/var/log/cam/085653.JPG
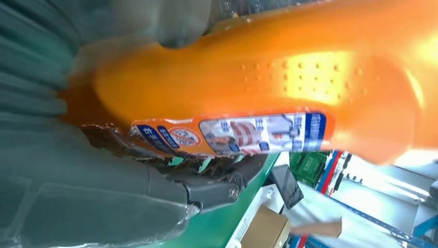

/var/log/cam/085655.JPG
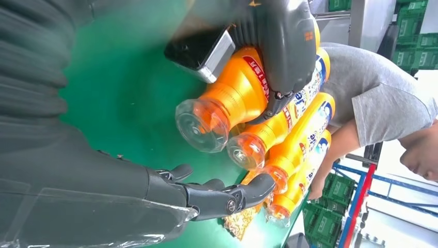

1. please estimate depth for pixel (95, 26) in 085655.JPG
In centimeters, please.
Along the camera's viewing axis, pixel (95, 26) in 085655.JPG is 21.5cm out.
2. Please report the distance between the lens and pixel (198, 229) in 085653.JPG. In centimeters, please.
The distance between the lens and pixel (198, 229) in 085653.JPG is 58.4cm.
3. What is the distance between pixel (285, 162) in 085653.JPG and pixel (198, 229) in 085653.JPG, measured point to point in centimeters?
Pixel (285, 162) in 085653.JPG and pixel (198, 229) in 085653.JPG are 63.3cm apart.
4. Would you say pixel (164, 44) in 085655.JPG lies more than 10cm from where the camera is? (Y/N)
Y.
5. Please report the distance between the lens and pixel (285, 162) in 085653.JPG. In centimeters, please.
The camera's distance to pixel (285, 162) in 085653.JPG comes out to 109.2cm.
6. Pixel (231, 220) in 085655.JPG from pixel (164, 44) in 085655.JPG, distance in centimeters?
Straight-line distance, pixel (231, 220) in 085655.JPG to pixel (164, 44) in 085655.JPG: 33.9cm.
